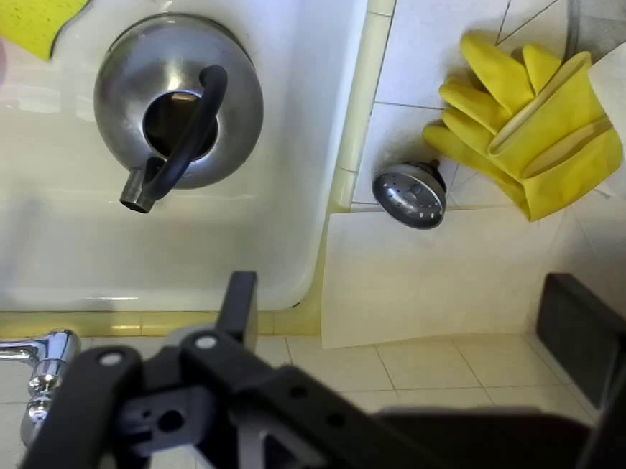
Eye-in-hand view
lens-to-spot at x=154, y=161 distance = 543 mm
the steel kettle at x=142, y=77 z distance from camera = 533 mm
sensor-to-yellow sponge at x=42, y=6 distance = 547 mm
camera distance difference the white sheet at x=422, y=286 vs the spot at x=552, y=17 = 138 mm
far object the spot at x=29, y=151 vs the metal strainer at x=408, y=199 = the spot at x=29, y=151
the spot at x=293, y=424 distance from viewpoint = 83 mm
